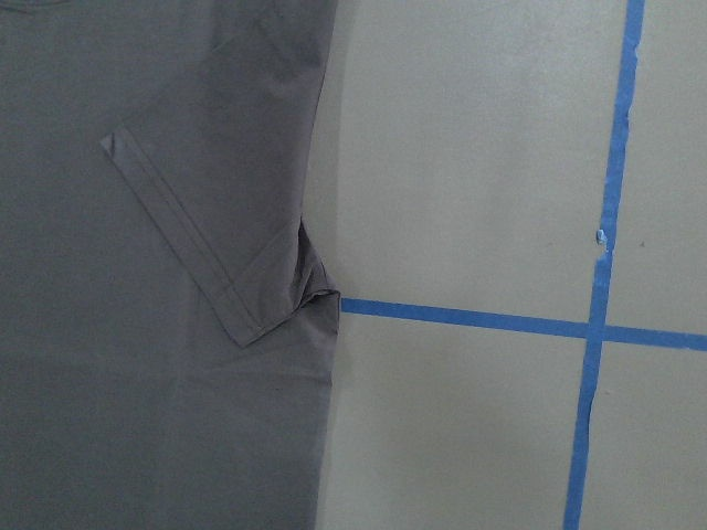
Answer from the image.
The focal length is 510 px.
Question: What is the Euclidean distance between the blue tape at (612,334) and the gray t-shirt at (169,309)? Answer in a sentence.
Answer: It's about 292 mm.

